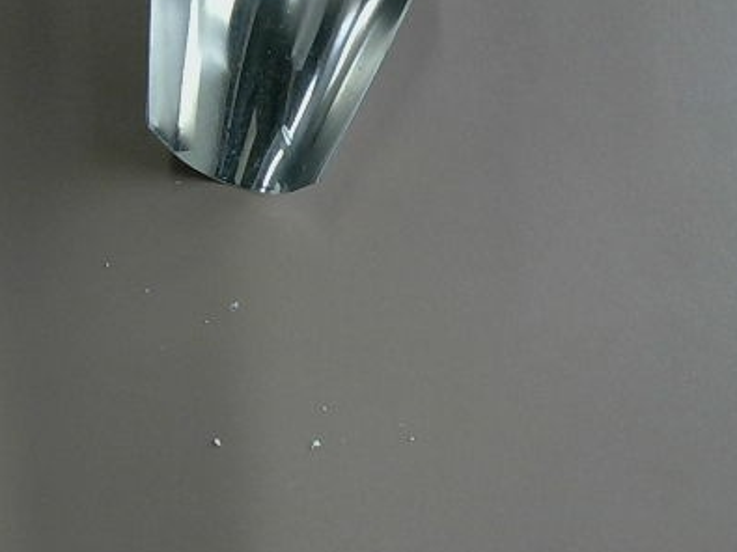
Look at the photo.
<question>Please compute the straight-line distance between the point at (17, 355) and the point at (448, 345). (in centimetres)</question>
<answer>17.2 centimetres</answer>
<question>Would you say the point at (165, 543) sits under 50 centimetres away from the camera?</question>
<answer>yes</answer>
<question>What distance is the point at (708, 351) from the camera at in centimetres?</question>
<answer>34.0 centimetres</answer>
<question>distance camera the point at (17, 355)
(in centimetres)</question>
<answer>34.7 centimetres</answer>
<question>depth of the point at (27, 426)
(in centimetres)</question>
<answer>34.9 centimetres</answer>
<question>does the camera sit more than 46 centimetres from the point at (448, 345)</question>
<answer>no</answer>
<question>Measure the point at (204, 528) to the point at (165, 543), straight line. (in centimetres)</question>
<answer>1.7 centimetres</answer>
